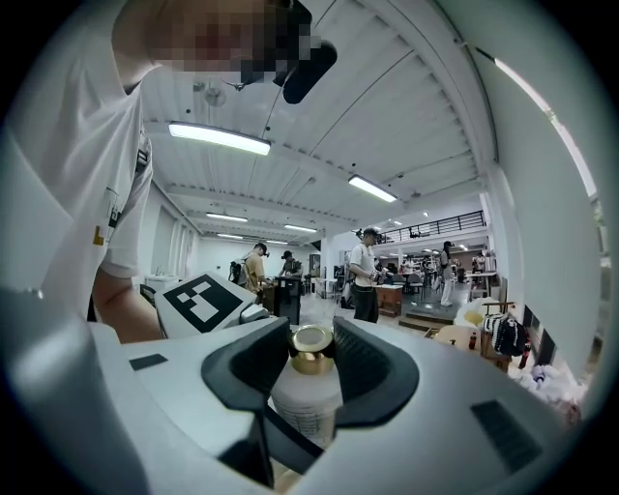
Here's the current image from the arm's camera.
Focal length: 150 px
Guess how far the surface at 219,181 is from the lens. No need to be exact.
About 2.7 m.
What depth would a depth sensor at the camera report for the surface at 221,244? No need to be exact.
About 5.1 m.
what depth is the surface at 338,204 at
No need to be exact.
About 3.8 m.
Depth reading at the surface at 216,123? No need to be exact.
About 1.3 m.
Let me know the depth of the surface at 334,223. No need to be exact.
About 5.0 m.
